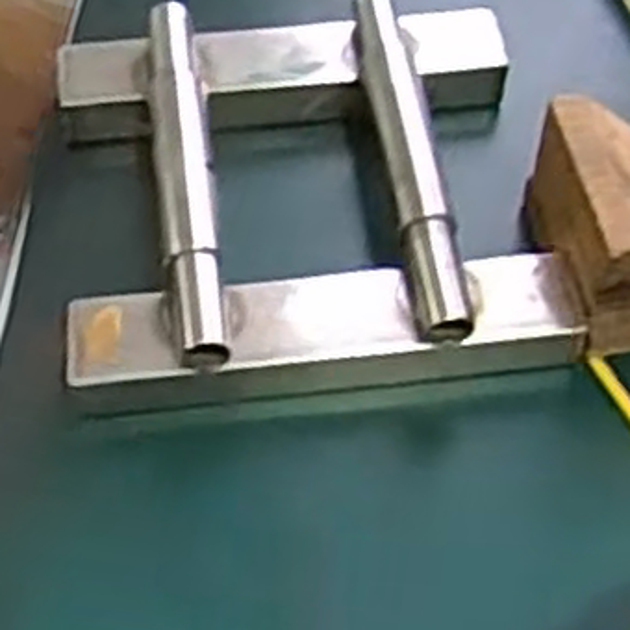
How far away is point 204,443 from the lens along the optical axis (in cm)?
50.5

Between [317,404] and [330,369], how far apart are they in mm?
18

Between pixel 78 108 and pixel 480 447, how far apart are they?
0.223 metres

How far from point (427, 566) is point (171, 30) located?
248mm

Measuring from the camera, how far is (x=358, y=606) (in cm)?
46.8

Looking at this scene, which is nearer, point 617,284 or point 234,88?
point 617,284

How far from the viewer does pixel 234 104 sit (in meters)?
0.582

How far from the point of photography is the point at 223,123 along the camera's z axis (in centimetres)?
59.0

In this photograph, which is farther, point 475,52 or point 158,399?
point 475,52

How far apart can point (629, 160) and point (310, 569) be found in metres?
0.198

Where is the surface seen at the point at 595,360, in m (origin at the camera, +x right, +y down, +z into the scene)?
(0.110, 0.017, 0.526)

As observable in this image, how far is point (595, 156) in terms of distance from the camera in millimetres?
500

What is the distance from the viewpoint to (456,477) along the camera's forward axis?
0.499m

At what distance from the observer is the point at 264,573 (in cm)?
47.4

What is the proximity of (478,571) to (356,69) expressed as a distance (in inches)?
8.88

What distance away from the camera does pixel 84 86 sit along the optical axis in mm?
576

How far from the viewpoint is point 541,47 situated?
62.9 centimetres

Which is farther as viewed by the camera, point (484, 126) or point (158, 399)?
point (484, 126)

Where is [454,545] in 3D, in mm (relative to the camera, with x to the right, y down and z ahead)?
(50, 81, 483)

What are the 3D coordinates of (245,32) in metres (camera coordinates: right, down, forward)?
(-0.031, -0.127, 0.589)

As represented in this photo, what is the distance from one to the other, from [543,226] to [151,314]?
0.527 ft
